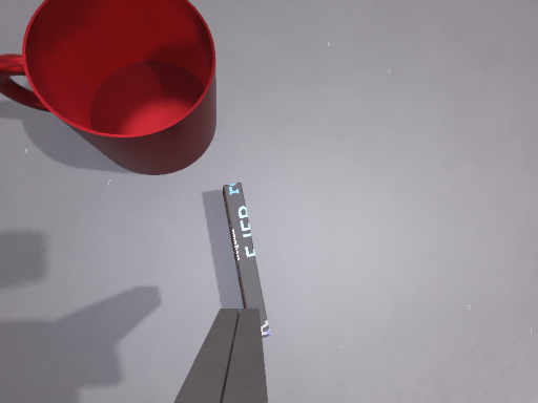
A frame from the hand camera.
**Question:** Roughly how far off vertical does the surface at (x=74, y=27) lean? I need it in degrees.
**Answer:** 0 degrees.

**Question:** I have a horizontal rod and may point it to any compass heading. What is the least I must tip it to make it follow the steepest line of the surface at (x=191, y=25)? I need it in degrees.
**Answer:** 90 degrees.

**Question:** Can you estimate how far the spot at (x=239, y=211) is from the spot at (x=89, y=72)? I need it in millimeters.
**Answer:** 134 millimetres.

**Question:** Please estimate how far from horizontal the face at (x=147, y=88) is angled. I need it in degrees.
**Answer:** 0 degrees.

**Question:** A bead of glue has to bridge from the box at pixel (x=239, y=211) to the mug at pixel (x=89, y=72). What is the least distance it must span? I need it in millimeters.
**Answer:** 31 millimetres.

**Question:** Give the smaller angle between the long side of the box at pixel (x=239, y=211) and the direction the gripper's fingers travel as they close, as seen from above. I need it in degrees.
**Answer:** 79 degrees.

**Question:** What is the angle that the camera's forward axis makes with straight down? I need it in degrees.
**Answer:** 13 degrees.

